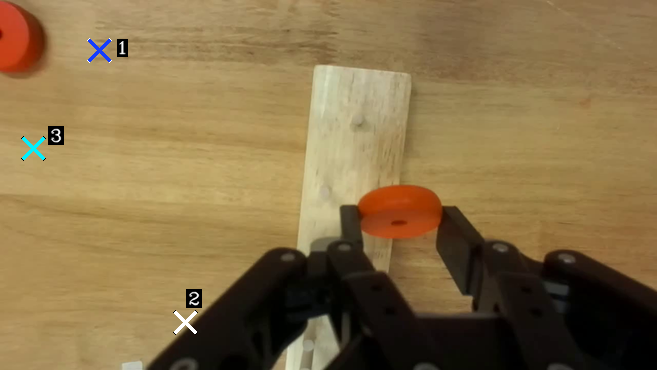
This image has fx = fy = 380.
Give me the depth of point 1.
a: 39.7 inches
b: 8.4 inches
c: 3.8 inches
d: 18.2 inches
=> b
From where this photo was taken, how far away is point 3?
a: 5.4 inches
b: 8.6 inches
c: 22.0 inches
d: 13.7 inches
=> b
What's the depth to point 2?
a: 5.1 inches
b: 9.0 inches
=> b
